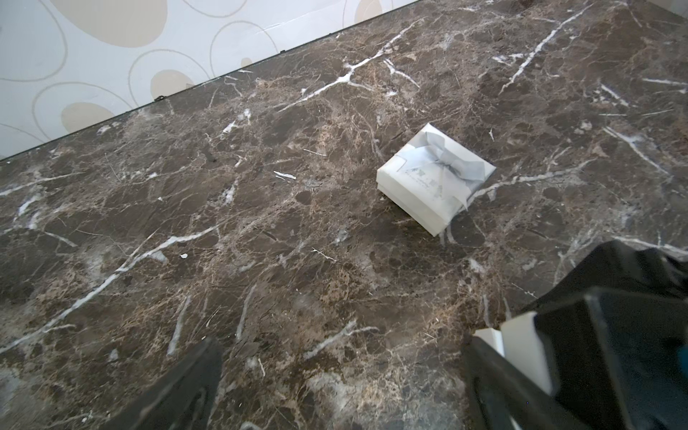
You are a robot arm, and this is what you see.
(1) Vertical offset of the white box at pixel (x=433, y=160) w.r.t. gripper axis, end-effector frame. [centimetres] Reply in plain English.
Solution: 3.0 centimetres up in the tool frame.
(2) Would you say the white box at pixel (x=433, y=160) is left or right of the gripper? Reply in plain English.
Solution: I'd say right.
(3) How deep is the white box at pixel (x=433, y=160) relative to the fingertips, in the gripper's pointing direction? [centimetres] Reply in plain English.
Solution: Roughly 14.8 centimetres.
